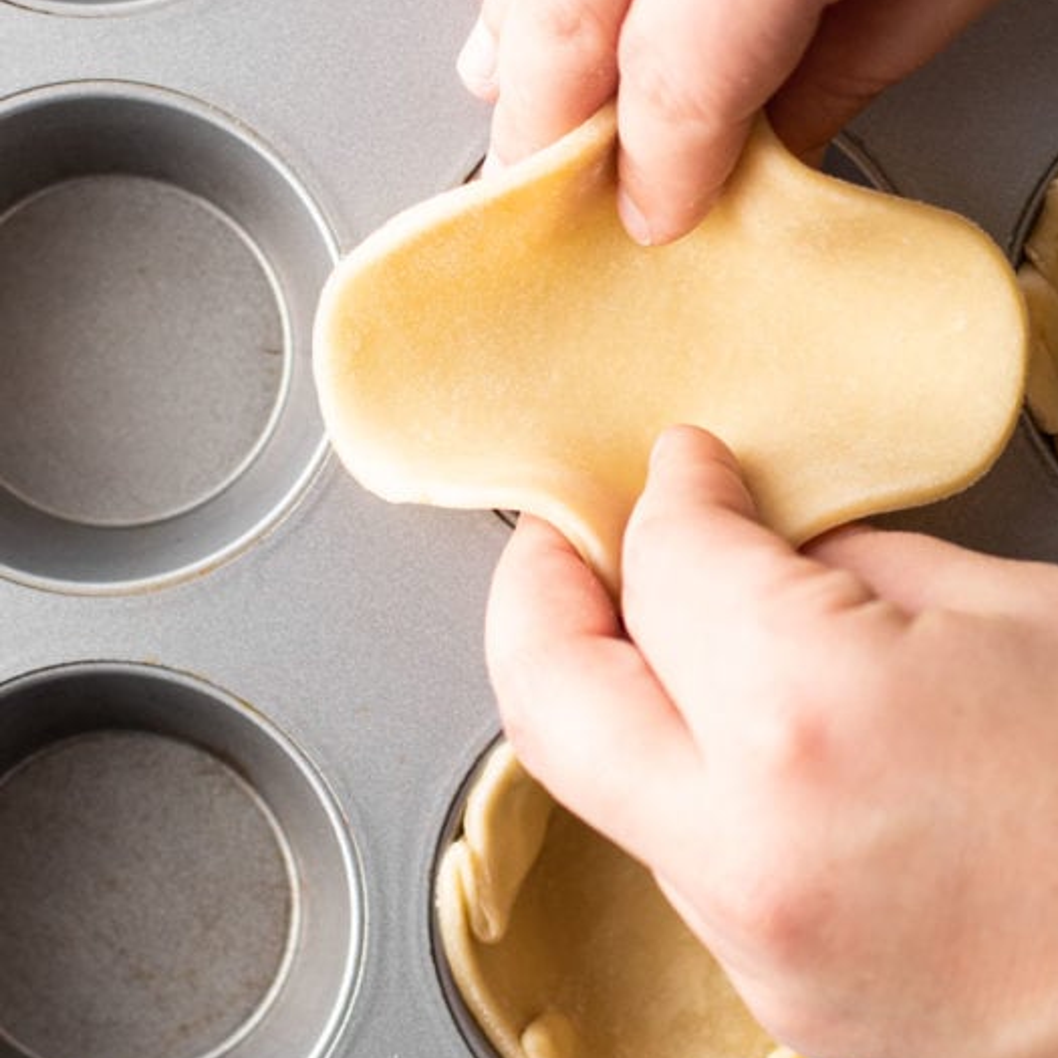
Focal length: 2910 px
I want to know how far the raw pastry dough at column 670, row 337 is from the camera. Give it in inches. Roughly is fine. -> 16 in
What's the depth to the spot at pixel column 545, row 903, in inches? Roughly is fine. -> 17 in
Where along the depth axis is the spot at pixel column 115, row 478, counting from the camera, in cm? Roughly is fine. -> 44 cm
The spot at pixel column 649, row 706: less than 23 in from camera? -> yes
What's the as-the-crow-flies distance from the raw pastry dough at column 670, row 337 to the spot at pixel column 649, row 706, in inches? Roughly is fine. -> 3 in
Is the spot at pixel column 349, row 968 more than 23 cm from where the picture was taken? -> yes
